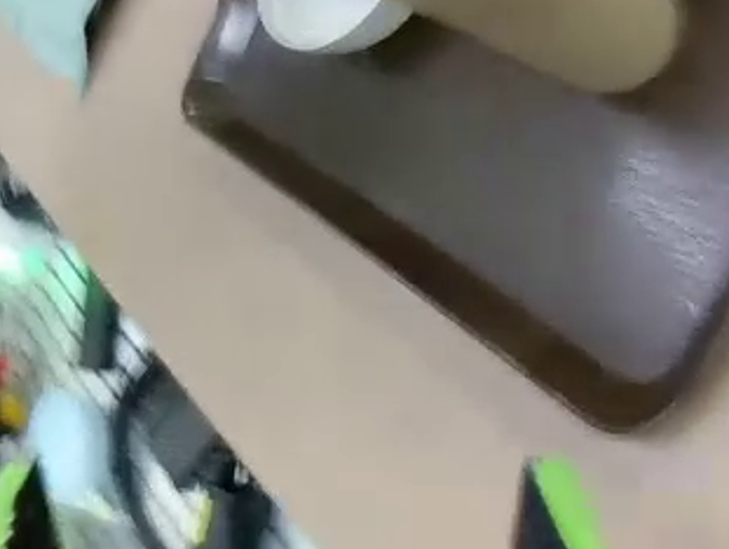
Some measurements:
A string stretched from the point at (x=451, y=195) to the point at (x=188, y=355) would measure 22 centimetres.
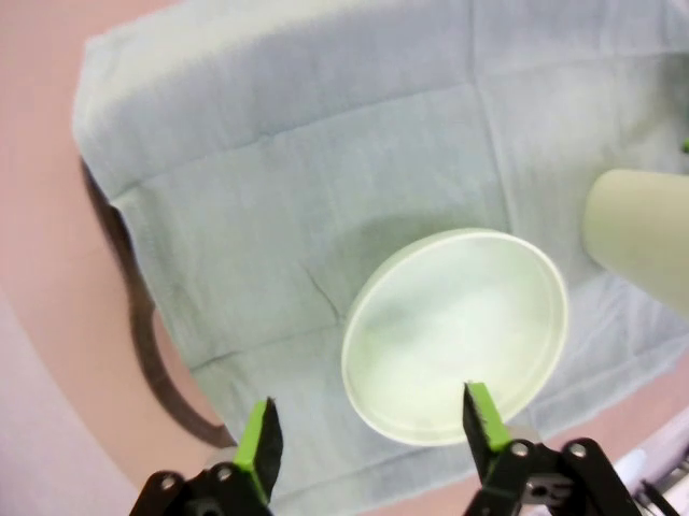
A string stretched from the point at (x=280, y=124) to the point at (x=379, y=296) would measure 10 centimetres.
